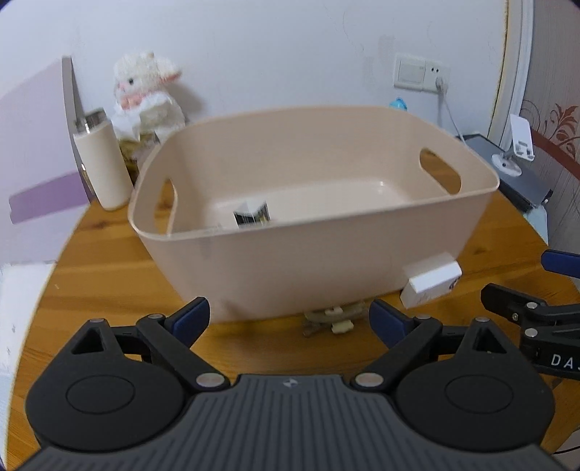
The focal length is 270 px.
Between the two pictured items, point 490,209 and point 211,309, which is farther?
point 490,209

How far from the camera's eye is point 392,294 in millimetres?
240

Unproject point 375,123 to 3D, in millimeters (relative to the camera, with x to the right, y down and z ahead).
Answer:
(107, -145, 313)

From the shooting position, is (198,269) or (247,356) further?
(247,356)

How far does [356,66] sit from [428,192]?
0.411 meters

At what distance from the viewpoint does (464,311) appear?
0.719 feet

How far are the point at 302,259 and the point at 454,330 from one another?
9.8cm

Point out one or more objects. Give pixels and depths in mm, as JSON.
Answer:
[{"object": "bin", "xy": [326, 254], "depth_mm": 164}]

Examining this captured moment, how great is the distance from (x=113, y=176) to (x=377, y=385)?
41.8 centimetres

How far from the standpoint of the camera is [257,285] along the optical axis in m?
0.177

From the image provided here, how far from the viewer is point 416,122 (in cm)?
28.2

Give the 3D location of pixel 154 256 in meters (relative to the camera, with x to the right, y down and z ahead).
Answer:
(-0.085, 0.012, 0.153)

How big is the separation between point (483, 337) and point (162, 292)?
0.267 meters

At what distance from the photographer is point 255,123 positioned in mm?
290

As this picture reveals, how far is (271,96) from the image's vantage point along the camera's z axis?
1.819 ft

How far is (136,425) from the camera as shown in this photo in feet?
0.127

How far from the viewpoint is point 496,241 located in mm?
285

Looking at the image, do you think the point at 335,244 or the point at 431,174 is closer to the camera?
the point at 335,244
